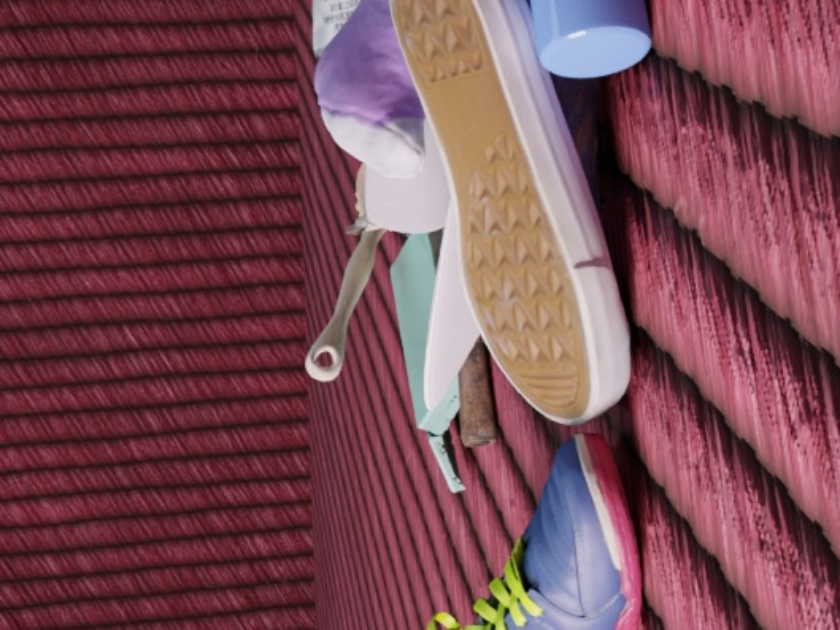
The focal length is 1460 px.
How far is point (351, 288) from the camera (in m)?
1.161
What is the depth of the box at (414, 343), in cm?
114.9
